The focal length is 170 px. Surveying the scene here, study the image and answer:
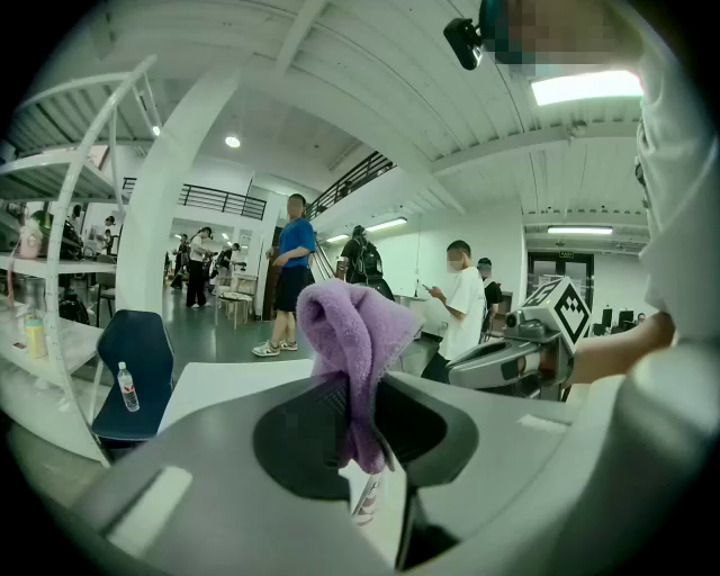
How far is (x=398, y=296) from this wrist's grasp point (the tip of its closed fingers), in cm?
334.3

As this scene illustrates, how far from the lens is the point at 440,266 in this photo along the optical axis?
303.4 cm

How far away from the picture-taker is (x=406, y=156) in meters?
1.68

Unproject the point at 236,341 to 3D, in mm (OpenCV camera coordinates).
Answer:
(-1474, 665, 1704)

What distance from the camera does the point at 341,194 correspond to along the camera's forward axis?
15.167ft

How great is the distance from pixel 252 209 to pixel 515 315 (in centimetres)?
777.1

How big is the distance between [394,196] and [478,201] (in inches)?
61.25

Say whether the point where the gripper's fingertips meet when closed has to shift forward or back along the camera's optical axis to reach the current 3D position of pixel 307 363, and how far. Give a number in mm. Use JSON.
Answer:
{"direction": "forward", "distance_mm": 693}

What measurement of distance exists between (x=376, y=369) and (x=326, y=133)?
6.55 metres

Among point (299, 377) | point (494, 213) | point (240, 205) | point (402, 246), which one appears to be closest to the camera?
point (299, 377)

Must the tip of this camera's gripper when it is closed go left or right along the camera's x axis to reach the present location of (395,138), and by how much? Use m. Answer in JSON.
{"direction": "right", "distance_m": 0.385}

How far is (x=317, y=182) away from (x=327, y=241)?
3.18 metres

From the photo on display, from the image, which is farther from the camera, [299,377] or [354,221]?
[354,221]

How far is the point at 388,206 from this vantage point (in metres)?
3.26

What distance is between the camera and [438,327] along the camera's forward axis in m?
2.90

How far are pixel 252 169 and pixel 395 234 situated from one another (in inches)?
251.92

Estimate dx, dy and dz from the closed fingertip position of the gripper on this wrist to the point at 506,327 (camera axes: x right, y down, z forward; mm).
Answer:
(189, 3, 72)

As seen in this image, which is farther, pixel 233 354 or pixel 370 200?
pixel 370 200

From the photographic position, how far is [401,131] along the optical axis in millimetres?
1507

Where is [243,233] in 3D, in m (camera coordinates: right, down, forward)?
(-4.260, -1.918, 5.315)

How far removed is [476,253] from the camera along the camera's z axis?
99.44 inches

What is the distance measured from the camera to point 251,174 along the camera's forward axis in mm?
5476

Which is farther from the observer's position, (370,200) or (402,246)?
(402,246)

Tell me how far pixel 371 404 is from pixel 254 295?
3263 millimetres

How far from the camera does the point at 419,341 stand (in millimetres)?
2827

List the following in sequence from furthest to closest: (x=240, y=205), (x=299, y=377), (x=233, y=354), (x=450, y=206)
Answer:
(x=240, y=205) > (x=450, y=206) > (x=233, y=354) > (x=299, y=377)

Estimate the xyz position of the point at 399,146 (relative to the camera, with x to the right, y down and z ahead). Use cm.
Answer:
(45.0, -159.0, 158.3)
